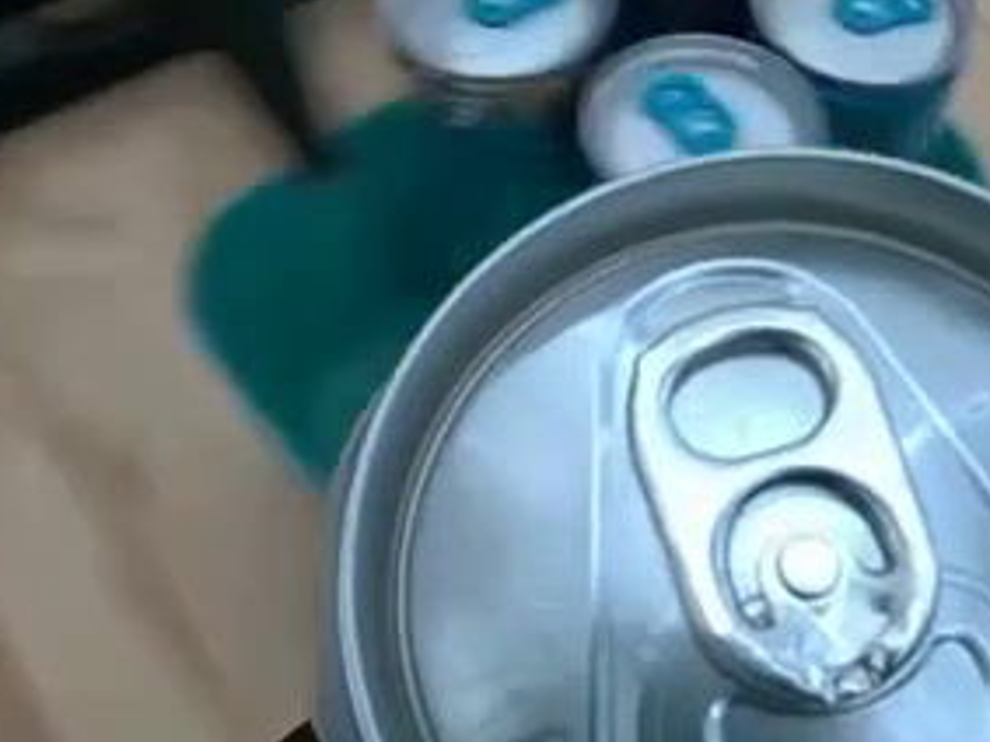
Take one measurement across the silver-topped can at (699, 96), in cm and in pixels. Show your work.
True size ≈ 5.4 cm
Opposite edges: (579, 116), (807, 80)
Apparent size = √((807 − 579)² + (116 − 80)²) = 231 px
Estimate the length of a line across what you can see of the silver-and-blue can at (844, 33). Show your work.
True size ≈ 5.0 cm
Opposite edges: (755, 11), (958, 62)
Apparent size = √((958 − 755)² + (62 − 11)²) = 209 px
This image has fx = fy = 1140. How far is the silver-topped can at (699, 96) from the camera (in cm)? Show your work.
Depth = focal length × true size / apparent size = 1140 × 5.4 / 231 = 26.6 cm
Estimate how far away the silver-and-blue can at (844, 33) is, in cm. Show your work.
Depth = focal length × true size / apparent size = 1140 × 5.0 / 209 = 27.3 cm
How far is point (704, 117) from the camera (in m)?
0.260
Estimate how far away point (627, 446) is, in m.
0.080
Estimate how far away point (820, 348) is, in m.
0.081
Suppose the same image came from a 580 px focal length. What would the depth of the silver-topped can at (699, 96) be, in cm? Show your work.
Depth = focal length × true size / apparent size = 580 × 5.4 / 231 = 13.6 cm
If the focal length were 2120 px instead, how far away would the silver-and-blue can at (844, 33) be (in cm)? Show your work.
Depth = focal length × true size / apparent size = 2120 × 5.0 / 209 = 50.7 cm
